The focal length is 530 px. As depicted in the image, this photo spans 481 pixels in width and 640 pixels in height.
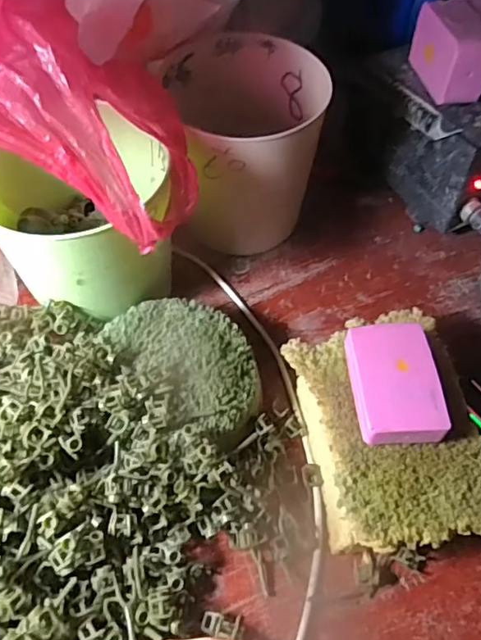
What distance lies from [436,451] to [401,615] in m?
0.088

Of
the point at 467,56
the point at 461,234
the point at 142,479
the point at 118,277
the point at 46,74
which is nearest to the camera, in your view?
the point at 46,74

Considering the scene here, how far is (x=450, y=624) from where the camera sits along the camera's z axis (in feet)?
0.930

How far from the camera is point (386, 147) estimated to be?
442mm

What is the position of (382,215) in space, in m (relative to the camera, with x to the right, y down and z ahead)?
(0.118, -0.087, 0.443)

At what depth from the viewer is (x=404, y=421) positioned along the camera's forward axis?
0.279 m

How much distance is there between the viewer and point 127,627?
253 millimetres

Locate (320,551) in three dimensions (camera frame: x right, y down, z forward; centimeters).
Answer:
(4.4, 12.8, 29.7)

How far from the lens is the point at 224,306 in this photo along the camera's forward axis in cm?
39.2

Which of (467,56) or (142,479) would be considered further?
(467,56)

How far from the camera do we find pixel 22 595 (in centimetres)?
25.1

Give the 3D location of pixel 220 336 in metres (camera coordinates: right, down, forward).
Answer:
(-0.013, 0.010, 0.331)

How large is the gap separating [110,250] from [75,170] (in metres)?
0.054

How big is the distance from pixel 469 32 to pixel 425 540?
32.5 centimetres

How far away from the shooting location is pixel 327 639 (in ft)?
0.906

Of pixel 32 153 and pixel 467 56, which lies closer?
pixel 32 153

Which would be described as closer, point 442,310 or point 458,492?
point 458,492

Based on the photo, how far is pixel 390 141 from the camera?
1.423 feet

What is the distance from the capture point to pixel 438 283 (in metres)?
0.406

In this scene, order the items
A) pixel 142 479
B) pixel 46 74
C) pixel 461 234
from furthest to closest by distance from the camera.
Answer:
pixel 461 234 > pixel 142 479 > pixel 46 74

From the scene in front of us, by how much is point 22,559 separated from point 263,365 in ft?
0.615

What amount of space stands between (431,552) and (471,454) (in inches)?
2.44

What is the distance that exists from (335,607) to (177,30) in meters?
0.350
